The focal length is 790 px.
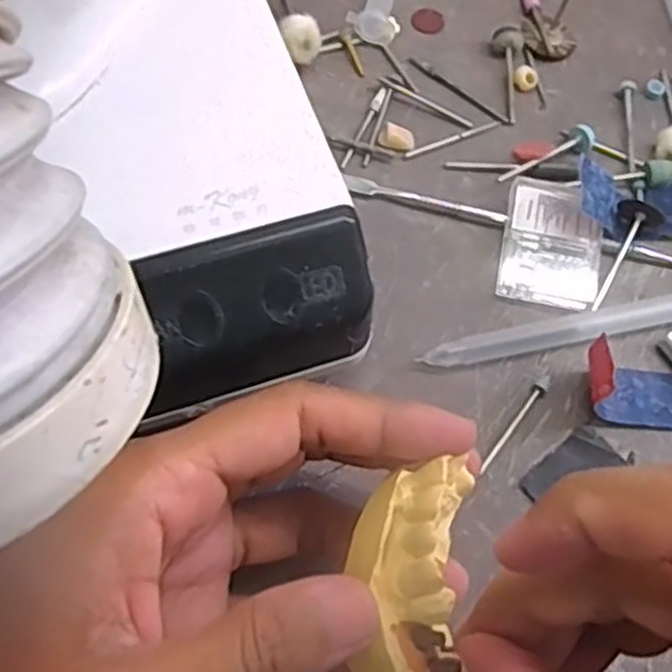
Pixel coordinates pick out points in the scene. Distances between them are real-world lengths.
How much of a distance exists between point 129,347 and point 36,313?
1.5 cm

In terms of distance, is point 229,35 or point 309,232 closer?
point 309,232

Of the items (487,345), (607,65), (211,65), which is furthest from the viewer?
(607,65)

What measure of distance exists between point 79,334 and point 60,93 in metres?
0.141

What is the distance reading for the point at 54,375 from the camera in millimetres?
95

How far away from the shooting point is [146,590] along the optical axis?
170mm

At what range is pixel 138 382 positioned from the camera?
0.109 meters

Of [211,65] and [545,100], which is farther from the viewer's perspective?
[545,100]

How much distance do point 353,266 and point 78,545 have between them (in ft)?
0.318

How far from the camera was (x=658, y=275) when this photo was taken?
28.9cm

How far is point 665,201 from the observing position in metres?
0.297

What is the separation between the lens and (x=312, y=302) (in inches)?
8.28

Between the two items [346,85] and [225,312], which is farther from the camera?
[346,85]

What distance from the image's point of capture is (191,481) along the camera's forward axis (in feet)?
0.580

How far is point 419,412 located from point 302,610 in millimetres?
53

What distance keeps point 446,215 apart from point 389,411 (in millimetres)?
122

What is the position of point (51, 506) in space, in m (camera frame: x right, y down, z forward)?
(-0.035, 0.021, 0.098)

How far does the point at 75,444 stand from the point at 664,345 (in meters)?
0.226

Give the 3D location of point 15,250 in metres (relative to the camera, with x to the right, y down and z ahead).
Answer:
(-0.036, -0.010, 0.089)

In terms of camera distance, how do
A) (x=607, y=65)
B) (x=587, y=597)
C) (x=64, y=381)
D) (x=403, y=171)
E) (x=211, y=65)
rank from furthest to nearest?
(x=607, y=65) → (x=403, y=171) → (x=211, y=65) → (x=587, y=597) → (x=64, y=381)

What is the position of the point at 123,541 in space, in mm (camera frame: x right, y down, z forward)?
(-45, 43, 168)

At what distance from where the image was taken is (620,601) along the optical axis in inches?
6.16

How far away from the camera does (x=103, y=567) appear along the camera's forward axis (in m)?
0.165
